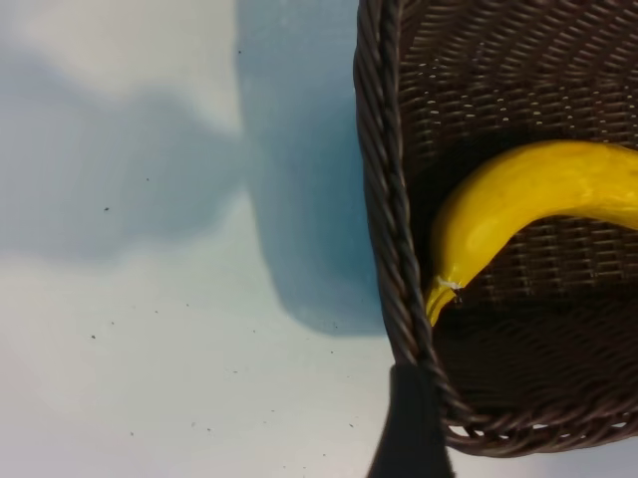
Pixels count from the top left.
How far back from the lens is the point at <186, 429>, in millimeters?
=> 136mm
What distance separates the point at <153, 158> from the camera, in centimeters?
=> 14.3cm
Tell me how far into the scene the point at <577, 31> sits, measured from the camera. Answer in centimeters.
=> 15.0cm
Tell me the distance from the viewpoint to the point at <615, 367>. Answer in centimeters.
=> 13.8cm
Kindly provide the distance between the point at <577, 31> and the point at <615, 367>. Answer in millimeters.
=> 95mm
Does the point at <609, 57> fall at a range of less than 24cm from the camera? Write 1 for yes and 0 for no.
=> 1
